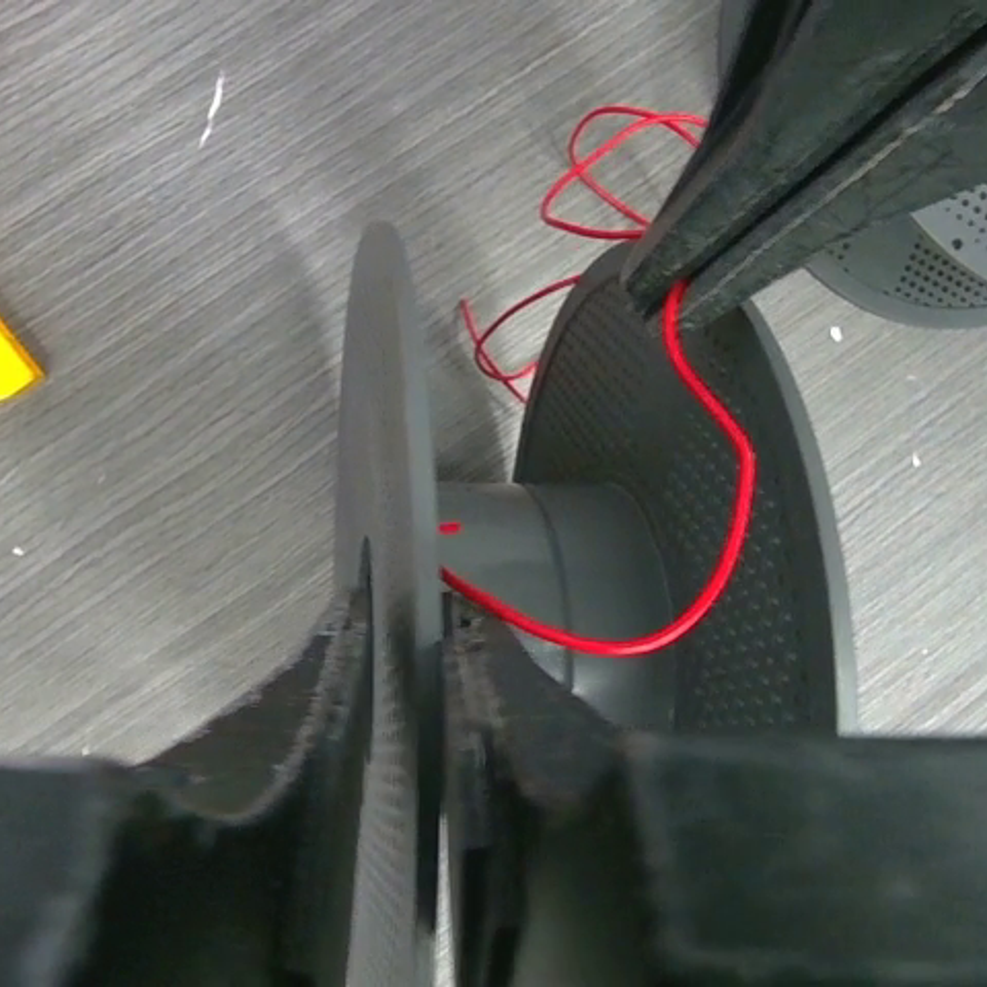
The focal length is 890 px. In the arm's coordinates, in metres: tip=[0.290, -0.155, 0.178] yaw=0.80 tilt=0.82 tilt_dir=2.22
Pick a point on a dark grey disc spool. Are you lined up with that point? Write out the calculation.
Dark grey disc spool: at (883, 266)
Spot straight below the gripper: (412, 604)
Offset right in the image: about 0.193 m
Offset up in the image: about 0.090 m
Image right, in the arm's axes = (cos(yaw), sin(yaw)) = (cos(0.80), sin(0.80)) = (0.697, 0.717)
Image up, in the arm's axes = (-sin(yaw), cos(yaw)) = (-0.717, 0.697)
Move = offset right * image right + offset up * image up = 0.193 * (0.697, 0.717) + 0.090 * (-0.717, 0.697) = (0.070, 0.201) m
Target = tip + move = (0.290, -0.155) + (0.070, 0.201) = (0.360, 0.046) m
Length of the move = sqrt(0.070^2 + 0.201^2) = 0.213 m
Lined up (within 0.02 m)? 0.213 >= 0.02, so no
